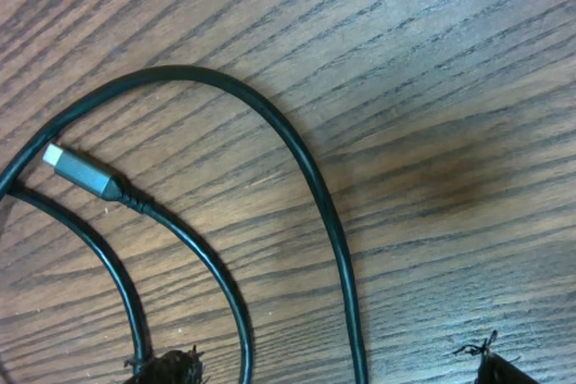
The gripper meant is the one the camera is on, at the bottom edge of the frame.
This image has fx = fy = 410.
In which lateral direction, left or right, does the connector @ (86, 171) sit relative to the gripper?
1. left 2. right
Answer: 1.
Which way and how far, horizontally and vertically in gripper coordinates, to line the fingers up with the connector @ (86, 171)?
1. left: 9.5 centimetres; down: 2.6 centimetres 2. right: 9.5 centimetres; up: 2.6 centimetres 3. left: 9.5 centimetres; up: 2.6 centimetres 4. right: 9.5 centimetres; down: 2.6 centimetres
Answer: 3.
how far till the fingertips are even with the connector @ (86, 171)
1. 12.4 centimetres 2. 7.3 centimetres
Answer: 2.
